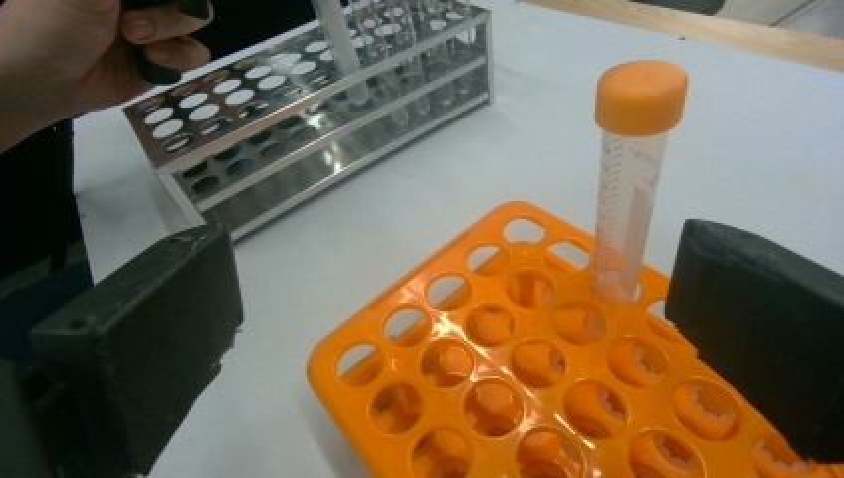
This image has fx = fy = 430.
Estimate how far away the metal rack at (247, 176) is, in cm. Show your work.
Actual size ≈ 24.1 cm
Edge pixels: (163, 181), (491, 40)
Size in pixels = √((491 − 163)² + (181 − 40)²) = 357 px
Depth = focal length × actual size ÷ size in pixels = 430 × 24.1 ÷ 357 = 29.0 cm
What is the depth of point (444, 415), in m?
0.14
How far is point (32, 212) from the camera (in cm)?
116.2
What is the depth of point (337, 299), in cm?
24.2
